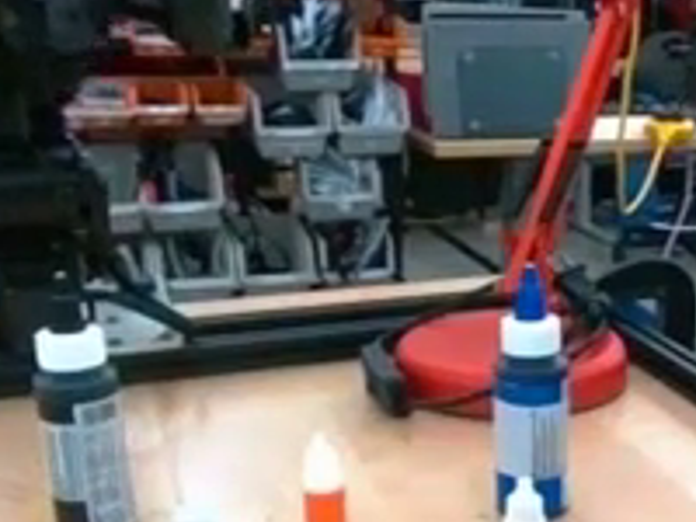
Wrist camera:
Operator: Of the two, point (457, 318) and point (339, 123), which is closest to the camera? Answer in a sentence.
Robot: It's point (457, 318).
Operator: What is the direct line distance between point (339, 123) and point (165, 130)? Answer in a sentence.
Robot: They're about 1.2 feet apart.
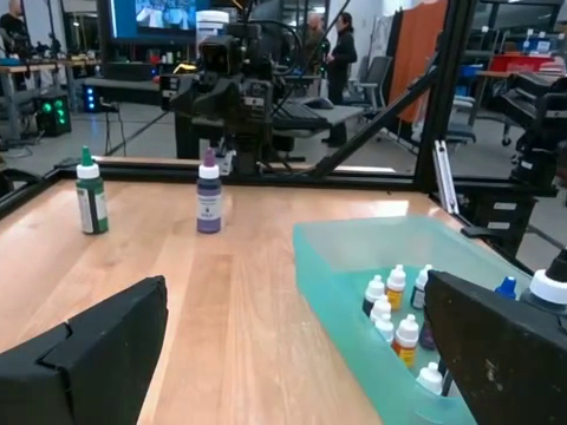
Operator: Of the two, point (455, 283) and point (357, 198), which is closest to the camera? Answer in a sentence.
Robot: It's point (455, 283).
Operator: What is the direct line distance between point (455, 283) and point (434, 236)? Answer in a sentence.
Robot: They're about 1.4 feet apart.
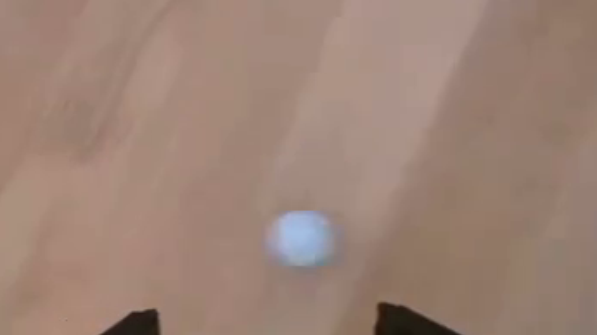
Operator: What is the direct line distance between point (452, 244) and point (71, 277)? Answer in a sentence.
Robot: They're about 0.5 feet apart.
